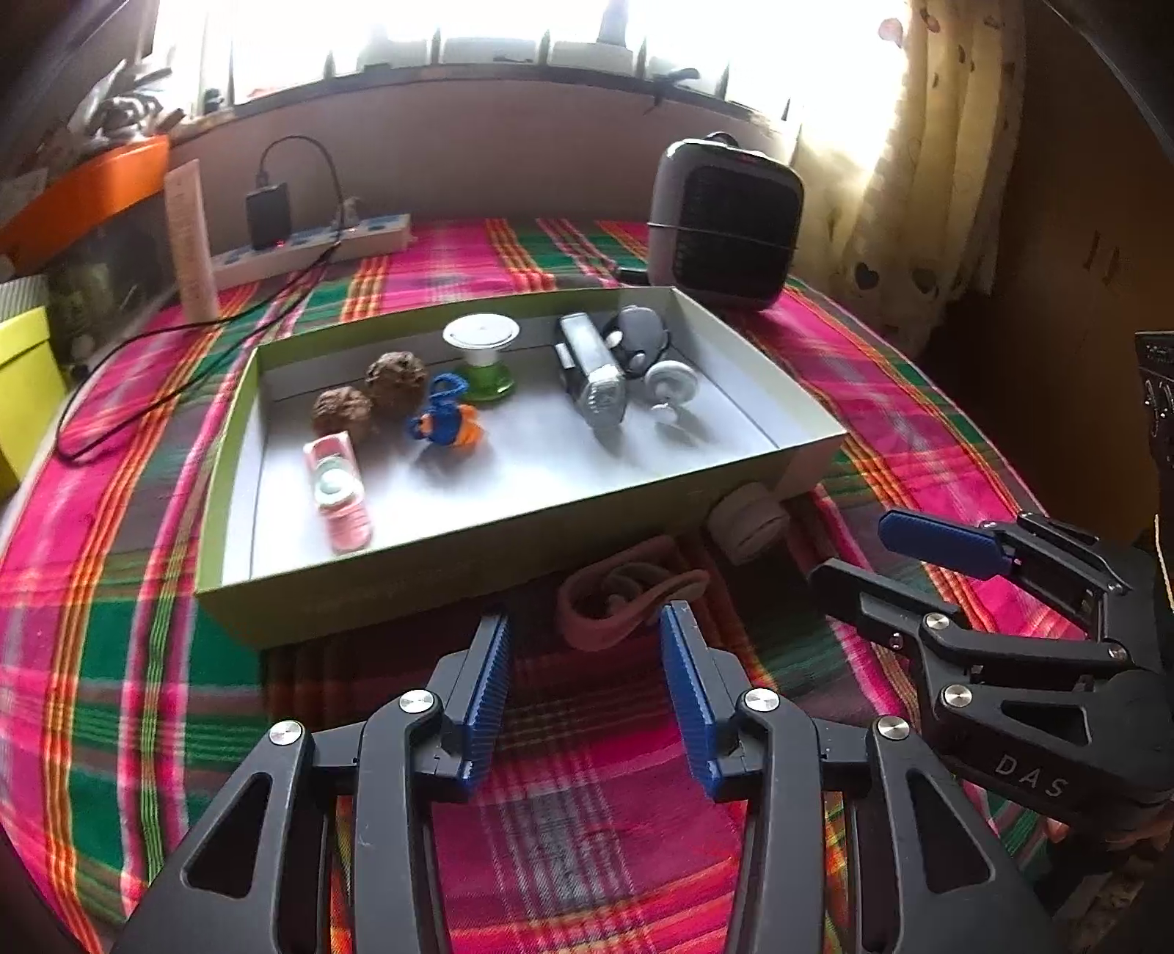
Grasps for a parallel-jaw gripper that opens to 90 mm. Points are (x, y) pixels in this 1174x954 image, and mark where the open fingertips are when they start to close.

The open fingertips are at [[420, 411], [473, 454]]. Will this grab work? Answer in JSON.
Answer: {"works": true}

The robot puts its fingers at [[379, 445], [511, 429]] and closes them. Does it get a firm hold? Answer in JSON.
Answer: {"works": true}

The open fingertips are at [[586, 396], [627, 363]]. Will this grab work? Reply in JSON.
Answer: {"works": false, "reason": "misses"}

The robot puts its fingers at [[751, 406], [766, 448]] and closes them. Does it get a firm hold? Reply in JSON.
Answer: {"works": false, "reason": "misses"}

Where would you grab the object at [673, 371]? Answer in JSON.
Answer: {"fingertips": [[619, 387], [713, 414]]}

